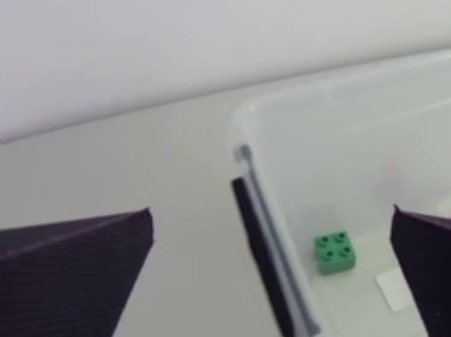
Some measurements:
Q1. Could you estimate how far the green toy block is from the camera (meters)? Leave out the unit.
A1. 0.330

